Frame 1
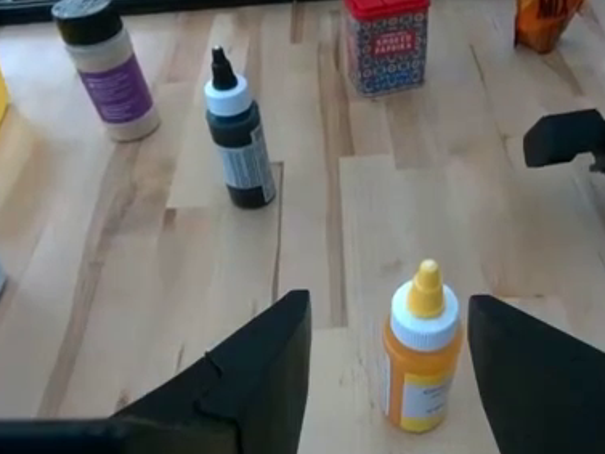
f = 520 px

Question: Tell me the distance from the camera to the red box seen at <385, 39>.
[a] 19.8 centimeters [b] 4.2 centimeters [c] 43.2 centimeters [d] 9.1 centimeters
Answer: [c]

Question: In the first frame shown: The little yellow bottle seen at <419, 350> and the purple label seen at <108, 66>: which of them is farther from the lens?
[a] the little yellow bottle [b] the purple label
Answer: [b]

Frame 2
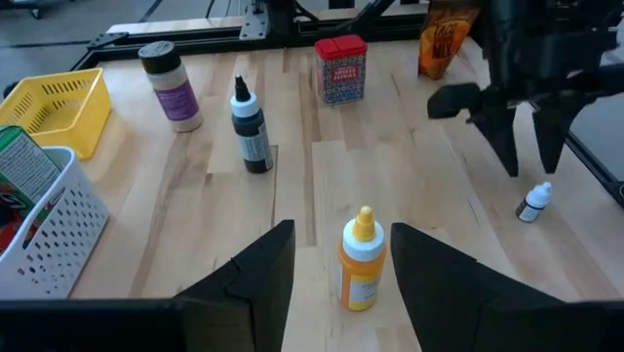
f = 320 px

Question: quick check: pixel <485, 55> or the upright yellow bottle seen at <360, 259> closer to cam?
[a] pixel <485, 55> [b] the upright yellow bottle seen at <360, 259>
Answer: [b]

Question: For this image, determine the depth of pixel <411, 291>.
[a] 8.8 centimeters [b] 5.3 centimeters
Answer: [a]

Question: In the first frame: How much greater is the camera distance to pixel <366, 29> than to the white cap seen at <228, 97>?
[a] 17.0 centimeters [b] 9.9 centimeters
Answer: [b]

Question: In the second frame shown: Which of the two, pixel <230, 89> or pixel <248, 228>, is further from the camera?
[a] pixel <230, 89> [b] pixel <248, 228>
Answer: [a]

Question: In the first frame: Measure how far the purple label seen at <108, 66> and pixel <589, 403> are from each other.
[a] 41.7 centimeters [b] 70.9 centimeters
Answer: [a]

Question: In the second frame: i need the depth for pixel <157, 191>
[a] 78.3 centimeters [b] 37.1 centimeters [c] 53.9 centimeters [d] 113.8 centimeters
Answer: [b]

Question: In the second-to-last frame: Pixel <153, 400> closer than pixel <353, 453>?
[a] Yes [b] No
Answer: [a]

